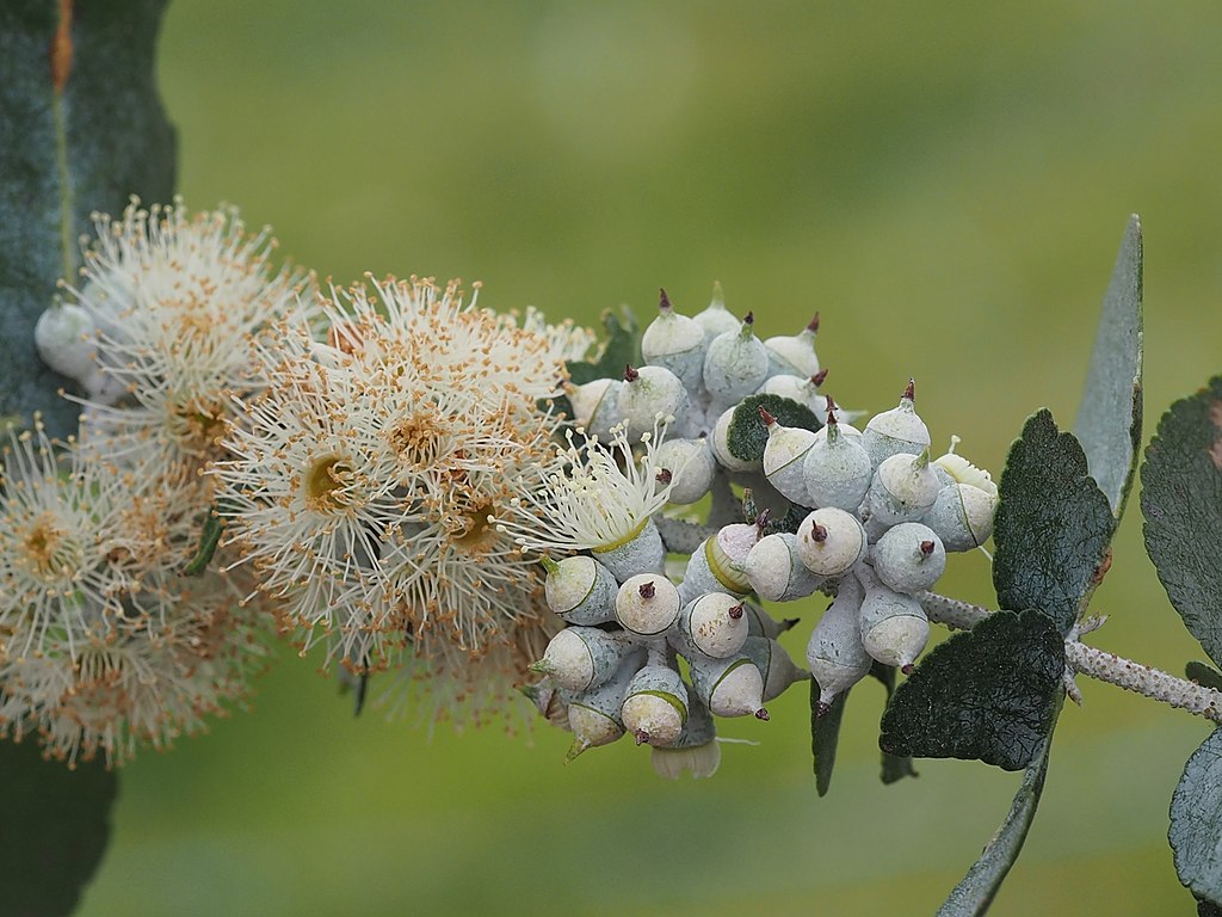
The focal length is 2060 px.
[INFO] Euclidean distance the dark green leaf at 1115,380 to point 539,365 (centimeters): 5.0
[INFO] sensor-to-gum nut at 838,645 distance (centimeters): 16.0
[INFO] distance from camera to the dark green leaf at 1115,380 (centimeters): 17.7
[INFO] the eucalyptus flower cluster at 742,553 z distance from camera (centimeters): 16.3
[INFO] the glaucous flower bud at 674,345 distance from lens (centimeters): 17.5
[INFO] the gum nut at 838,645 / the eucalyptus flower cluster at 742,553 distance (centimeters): 1.0
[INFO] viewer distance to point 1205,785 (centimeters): 16.1
